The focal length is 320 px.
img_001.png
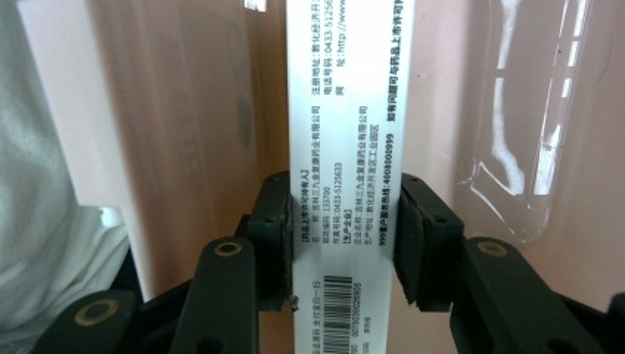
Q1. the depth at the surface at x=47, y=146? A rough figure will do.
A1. 18 centimeters

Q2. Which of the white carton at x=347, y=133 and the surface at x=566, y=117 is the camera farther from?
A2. the surface at x=566, y=117

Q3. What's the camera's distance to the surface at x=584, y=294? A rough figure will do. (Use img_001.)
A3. 19 centimeters

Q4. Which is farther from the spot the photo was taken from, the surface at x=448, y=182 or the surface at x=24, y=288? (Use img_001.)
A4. the surface at x=24, y=288

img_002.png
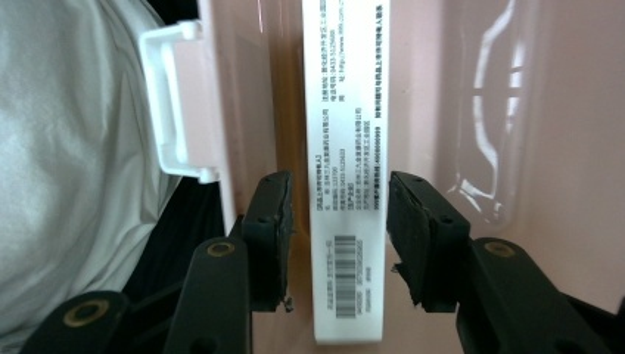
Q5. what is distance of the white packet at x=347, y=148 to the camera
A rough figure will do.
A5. 11 centimeters

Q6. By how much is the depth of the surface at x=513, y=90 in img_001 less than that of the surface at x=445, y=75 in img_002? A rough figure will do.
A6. 4 centimeters

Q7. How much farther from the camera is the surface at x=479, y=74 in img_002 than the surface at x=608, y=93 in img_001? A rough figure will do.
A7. 5 centimeters

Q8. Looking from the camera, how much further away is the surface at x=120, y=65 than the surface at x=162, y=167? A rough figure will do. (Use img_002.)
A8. 12 centimeters

